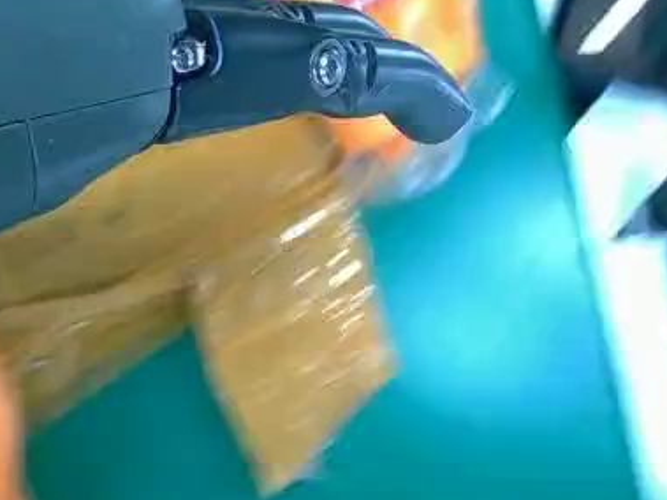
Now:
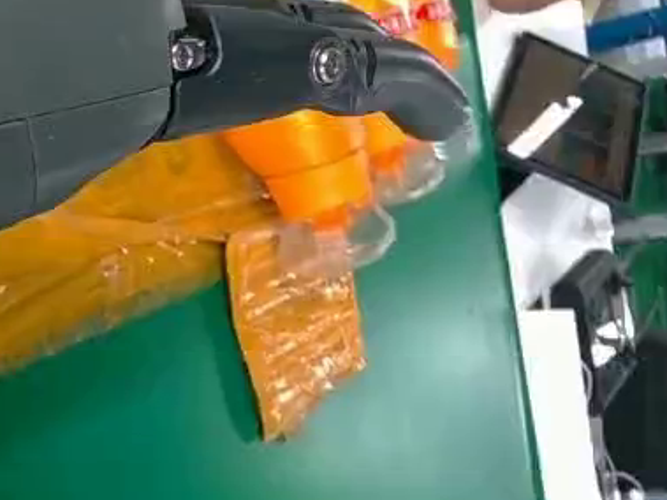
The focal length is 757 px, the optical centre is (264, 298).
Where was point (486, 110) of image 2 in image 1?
[541, 18]
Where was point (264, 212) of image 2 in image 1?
[243, 235]
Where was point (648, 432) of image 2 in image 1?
out of view
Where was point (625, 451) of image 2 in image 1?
out of view
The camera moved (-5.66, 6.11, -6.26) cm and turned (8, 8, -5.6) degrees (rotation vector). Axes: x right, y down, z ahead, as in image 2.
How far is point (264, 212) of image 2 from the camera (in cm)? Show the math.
Match in image 1: (243, 235)
Lens distortion: small
With the camera's turn undone = (243, 235) rotated by (-8, -8, 5.6) degrees = (137, 334)
Shift in x = 137 - 264 = -127 px
Pixels from centre = 137 - 264 = -127 px
Depth = (focal length * move right - pixels from centre * move ahead) / shift = (757 * (-5.66) - (-127) * (-6.26)) / (-127) = (-4284.62 - 795.02) / (-127) = -5079.64 / (-127) = 40.0 cm
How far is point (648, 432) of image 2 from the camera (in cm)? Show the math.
Match in image 1: out of view, so can't triangulate
Estimated depth: about 99.1 cm
